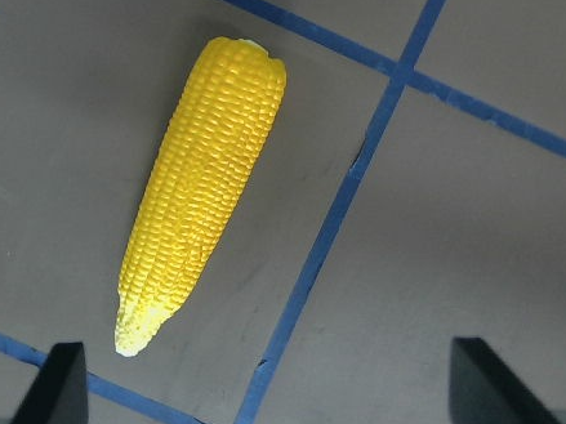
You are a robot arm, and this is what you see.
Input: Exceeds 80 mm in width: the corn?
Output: no
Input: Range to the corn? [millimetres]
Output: 300 mm
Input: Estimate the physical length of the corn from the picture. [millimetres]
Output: 183 mm
